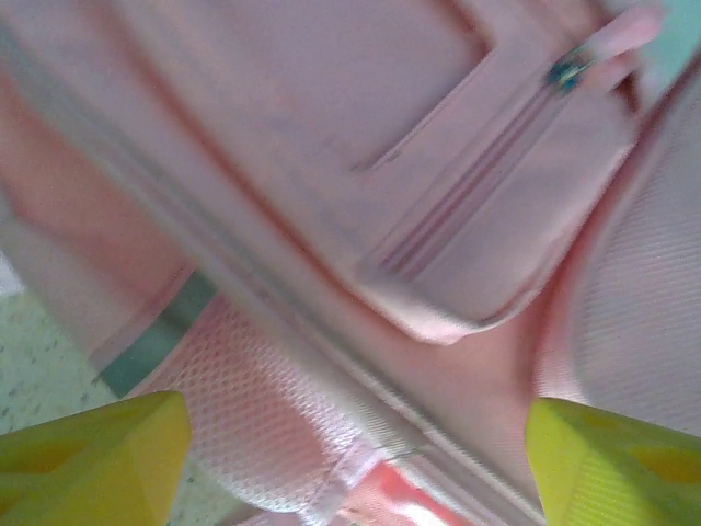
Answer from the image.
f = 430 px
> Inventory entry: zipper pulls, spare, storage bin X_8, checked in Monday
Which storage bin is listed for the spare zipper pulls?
X_8
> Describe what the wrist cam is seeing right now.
A pink bag with a zipped front pocket and a mesh side pocket fills most of the view, slightly blurred. Two yellow gripper fingers show at the lower left and lower right. A pale speckled surface is visible at the left edge.
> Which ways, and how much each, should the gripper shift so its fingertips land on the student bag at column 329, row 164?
Left by 8mm, up by 45mm, forward by 44mm.
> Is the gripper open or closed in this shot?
Open
